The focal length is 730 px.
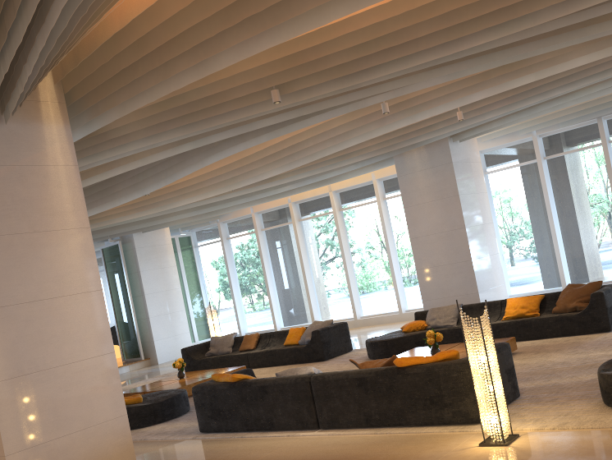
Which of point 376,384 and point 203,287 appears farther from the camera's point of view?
point 203,287

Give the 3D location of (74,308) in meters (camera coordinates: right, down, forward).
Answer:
(-2.19, 0.75, 7.05)

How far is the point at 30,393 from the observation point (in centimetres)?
657

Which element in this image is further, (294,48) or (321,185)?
(321,185)

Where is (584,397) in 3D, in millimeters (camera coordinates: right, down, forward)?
(2571, 1542, 6506)

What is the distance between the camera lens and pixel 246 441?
306 inches

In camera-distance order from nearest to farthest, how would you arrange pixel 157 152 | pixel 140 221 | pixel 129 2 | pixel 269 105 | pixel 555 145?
1. pixel 129 2
2. pixel 269 105
3. pixel 157 152
4. pixel 555 145
5. pixel 140 221

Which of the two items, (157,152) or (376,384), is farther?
(157,152)

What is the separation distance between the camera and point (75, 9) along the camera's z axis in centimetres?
482

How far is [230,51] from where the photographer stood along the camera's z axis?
6287mm

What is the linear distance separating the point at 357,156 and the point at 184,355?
215 inches

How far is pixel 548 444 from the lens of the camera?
17.7 ft

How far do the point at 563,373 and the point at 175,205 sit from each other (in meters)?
9.80

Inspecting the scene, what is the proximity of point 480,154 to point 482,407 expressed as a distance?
1093 centimetres

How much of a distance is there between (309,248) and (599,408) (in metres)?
13.6

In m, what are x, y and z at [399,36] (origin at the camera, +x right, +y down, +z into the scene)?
(0.92, -1.89, 7.17)

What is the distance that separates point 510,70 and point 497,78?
11.3 inches

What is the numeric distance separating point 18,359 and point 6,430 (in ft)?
1.98

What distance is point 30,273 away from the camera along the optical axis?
22.3 ft

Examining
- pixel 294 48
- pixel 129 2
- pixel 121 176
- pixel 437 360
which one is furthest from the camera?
pixel 121 176

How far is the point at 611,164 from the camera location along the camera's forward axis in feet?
46.2

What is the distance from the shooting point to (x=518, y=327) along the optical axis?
34.5ft

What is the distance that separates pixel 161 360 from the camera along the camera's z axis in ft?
64.0
